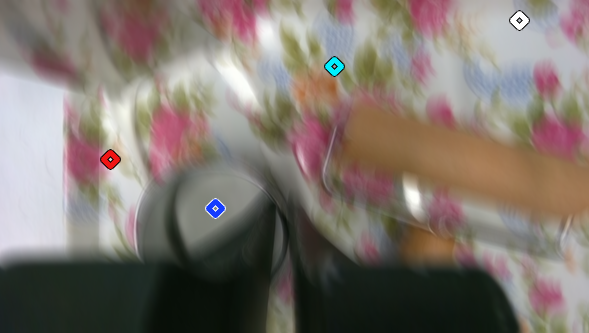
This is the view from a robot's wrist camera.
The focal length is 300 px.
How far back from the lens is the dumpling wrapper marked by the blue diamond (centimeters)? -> 16.7 cm
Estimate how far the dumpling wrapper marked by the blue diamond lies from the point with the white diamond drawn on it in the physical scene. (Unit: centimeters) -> 18.7 cm
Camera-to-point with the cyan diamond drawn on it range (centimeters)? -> 16.1 cm
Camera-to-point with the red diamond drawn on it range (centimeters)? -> 17.8 cm
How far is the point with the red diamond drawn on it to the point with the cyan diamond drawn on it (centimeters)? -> 14.1 cm
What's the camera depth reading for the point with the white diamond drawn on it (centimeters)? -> 15.1 cm
